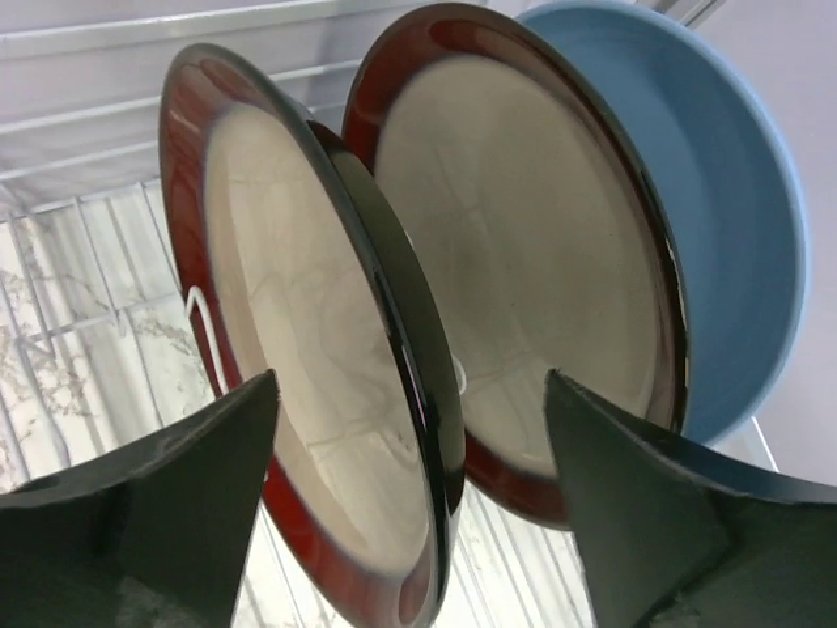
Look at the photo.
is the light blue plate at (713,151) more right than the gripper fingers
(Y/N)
Y

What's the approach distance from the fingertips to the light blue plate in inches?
2.7 inches

